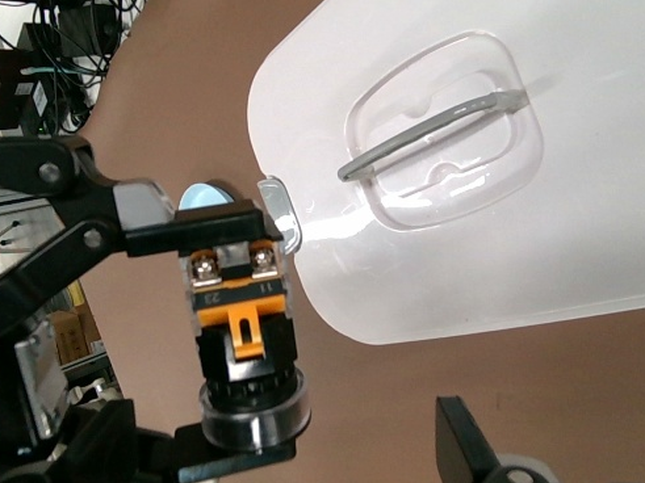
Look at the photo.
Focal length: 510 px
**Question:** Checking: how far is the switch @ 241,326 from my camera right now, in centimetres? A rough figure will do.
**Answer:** 15

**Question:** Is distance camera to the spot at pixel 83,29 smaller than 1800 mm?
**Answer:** yes

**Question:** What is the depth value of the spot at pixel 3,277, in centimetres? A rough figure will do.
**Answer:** 14

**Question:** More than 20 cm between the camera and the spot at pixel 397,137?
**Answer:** yes

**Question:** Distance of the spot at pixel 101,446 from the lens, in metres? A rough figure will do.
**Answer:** 0.13

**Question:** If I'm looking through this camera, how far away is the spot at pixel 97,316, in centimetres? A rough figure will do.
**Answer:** 129

